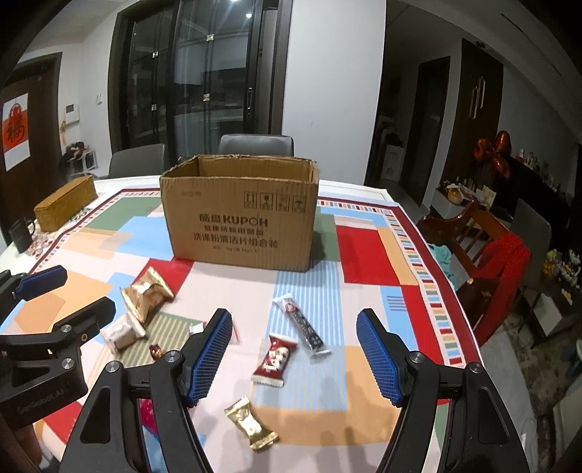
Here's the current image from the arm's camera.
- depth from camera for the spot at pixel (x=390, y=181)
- 3269 mm.
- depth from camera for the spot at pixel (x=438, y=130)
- 2022 mm.
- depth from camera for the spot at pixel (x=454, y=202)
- 1778 mm.
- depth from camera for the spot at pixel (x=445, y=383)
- 61 mm.
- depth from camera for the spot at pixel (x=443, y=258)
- 650 mm.
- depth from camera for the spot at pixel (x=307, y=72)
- 1053 mm.
